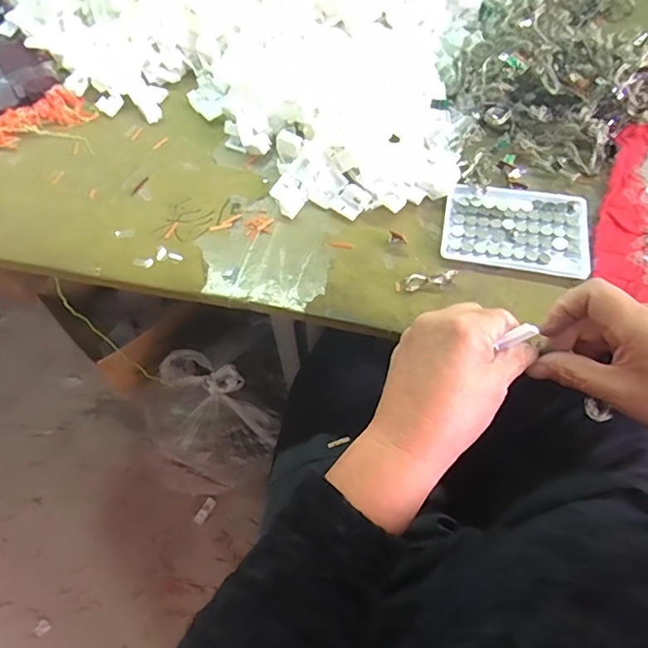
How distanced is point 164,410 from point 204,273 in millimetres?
678

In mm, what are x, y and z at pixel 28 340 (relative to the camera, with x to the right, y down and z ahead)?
(-750, 43, 1300)

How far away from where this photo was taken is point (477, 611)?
21.5 cm

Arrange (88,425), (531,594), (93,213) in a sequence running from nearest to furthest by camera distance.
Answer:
(531,594), (93,213), (88,425)

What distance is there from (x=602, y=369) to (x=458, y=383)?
0.10 meters

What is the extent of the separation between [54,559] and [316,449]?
857 millimetres

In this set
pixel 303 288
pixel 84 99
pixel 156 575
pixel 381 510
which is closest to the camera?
pixel 381 510

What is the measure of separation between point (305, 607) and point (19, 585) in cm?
104.8

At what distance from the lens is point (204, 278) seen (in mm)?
469

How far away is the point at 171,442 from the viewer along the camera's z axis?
1044 mm

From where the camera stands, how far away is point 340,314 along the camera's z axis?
1.474 feet

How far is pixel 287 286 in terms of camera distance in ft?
1.51

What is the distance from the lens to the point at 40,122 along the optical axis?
574 mm

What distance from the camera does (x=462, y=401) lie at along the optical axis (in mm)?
275

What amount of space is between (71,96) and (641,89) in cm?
62.4

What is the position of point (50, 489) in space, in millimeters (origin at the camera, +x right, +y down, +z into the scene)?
(-605, 367, 1136)

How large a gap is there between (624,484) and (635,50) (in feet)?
1.37

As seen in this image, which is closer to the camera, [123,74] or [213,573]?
[123,74]

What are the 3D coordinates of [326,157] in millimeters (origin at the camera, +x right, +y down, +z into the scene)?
(2, -166, 513)

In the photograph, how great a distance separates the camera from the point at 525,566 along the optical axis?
0.23m

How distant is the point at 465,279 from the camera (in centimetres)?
46.5

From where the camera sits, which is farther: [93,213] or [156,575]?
[156,575]

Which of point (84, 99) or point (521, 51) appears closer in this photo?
point (521, 51)
